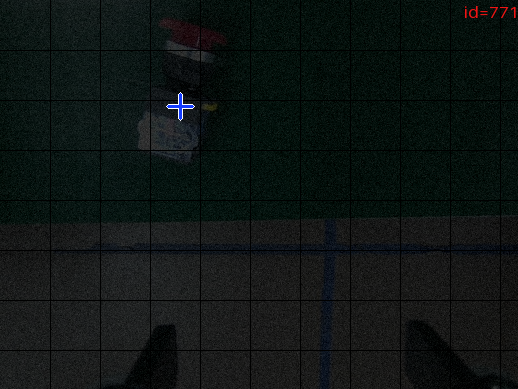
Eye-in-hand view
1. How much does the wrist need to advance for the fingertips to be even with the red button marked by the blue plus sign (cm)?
6.9 centimetres along the approach axis.
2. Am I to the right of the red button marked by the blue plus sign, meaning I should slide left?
Yep.
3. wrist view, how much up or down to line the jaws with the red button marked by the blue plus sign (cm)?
It's 10.1 centimetres up.
